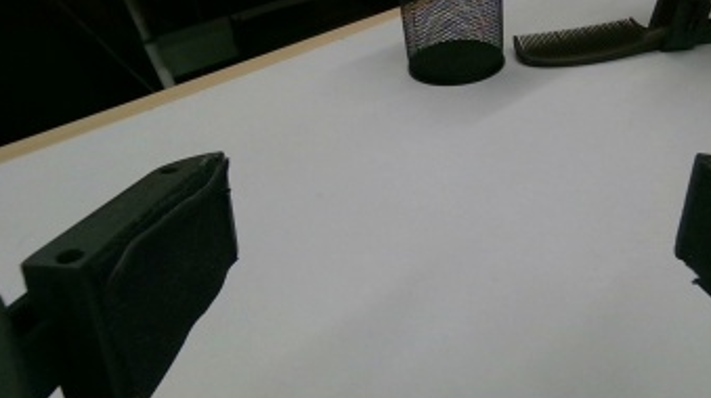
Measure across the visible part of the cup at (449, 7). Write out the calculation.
Actual span: about 7.9 cm
Endpoints: (402, 12), (502, 3)
Apparent span = sqrt((502 - 402)^2 + (12 - 3)^2) = 100 px
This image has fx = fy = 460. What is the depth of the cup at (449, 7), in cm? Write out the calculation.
Depth = focal length * actual span / apparent span = 460 * 7.9 / 100 = 36.3 cm
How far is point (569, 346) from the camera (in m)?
0.173
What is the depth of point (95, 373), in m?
0.061
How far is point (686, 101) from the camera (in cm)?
31.2
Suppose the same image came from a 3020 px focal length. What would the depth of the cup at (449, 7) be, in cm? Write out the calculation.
Depth = focal length * actual span / apparent span = 3020 * 7.9 / 100 = 238.6 cm
